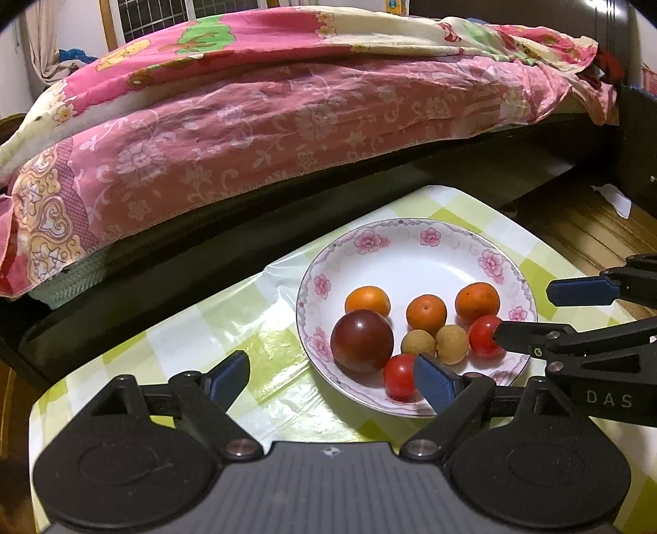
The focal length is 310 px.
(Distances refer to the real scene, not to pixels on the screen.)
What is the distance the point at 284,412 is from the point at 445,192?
0.302 metres

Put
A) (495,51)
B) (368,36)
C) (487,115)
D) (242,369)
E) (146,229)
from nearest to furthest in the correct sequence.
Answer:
(242,369)
(146,229)
(368,36)
(487,115)
(495,51)

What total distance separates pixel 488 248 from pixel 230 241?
0.230 m

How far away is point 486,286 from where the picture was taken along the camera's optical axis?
0.203m

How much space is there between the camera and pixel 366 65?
0.271 m

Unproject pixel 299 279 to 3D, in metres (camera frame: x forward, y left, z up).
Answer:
(0.271, 0.027, 0.004)

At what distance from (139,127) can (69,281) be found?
163 mm

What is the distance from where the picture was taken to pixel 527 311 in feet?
0.631

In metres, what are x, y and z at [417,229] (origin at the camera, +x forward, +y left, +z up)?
(0.270, -0.081, 0.050)

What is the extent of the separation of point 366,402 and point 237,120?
240 millimetres

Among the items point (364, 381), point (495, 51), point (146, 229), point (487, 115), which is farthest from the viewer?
point (495, 51)

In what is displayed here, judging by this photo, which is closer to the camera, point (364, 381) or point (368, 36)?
point (364, 381)

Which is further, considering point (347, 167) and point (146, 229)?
point (347, 167)

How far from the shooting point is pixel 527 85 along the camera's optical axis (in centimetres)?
35.9

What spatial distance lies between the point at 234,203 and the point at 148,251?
9.3cm

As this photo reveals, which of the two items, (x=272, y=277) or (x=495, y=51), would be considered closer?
(x=272, y=277)

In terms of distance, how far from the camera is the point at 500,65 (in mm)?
360

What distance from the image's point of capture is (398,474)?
52mm

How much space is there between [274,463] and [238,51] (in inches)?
12.09

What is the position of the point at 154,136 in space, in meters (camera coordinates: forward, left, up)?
(0.204, 0.148, 0.124)

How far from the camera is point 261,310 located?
0.837 feet

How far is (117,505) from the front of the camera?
0.109 ft

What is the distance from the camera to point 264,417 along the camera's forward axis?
0.641 ft
